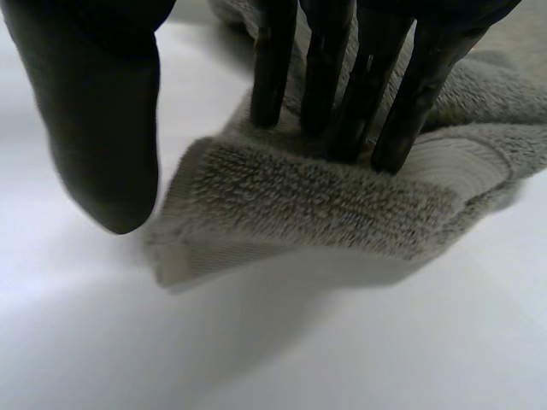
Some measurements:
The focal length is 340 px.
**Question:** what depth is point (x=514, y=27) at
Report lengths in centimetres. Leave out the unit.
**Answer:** 58

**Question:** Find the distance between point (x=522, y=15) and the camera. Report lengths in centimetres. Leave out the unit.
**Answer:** 56

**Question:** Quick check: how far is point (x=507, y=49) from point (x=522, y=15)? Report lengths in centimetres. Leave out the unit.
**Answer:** 5

